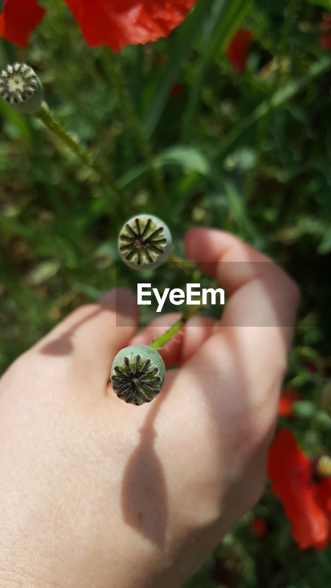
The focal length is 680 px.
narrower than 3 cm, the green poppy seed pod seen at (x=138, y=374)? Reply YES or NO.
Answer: YES
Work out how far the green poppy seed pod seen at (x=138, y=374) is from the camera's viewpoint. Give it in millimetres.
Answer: 152 mm
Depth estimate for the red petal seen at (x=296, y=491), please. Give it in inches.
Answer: 9.5 in
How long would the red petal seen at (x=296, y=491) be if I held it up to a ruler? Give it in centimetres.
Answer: 4.4 cm
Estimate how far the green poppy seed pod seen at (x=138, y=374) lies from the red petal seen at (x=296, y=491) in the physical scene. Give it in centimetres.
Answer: 11.5 cm
